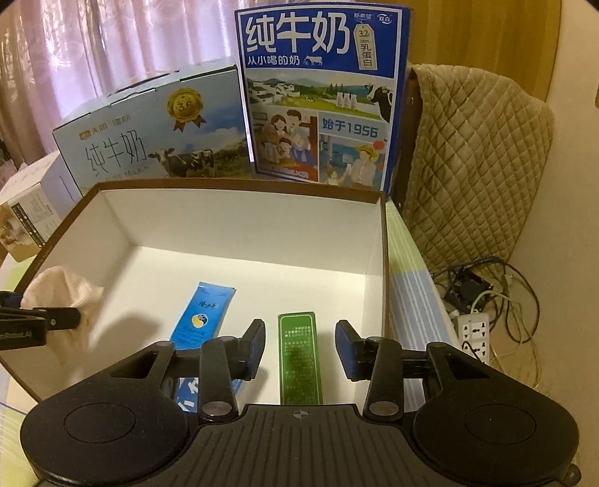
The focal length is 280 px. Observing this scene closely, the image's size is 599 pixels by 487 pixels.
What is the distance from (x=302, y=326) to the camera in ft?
0.713

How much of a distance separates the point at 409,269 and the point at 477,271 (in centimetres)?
50.0

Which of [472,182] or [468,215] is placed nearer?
[472,182]

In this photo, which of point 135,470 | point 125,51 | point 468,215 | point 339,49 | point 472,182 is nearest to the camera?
point 135,470

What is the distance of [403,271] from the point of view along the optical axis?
0.321 metres

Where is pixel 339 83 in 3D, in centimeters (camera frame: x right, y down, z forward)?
(4.8, -19.7, 30.9)

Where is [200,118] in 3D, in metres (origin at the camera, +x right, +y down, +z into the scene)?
(-0.126, -0.161, 0.326)

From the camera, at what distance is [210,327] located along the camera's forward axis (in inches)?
10.75

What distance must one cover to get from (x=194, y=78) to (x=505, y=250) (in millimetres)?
809

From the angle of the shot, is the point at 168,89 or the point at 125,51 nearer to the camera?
the point at 168,89

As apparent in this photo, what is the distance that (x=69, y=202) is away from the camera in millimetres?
392

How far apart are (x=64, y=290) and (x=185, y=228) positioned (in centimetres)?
16.1

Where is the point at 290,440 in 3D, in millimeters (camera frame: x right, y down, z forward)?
(-2, 38, 46)

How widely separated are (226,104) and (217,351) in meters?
0.326

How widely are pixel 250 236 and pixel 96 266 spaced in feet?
0.704

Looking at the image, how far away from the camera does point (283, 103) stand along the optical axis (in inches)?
14.25

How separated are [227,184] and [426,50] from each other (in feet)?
1.324

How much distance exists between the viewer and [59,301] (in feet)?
0.591

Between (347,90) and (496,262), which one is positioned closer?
(347,90)

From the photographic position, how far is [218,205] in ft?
0.928

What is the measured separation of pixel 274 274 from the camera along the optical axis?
0.326 metres

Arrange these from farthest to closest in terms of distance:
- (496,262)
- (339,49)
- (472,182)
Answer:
(496,262), (472,182), (339,49)

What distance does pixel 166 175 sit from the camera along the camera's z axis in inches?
14.53
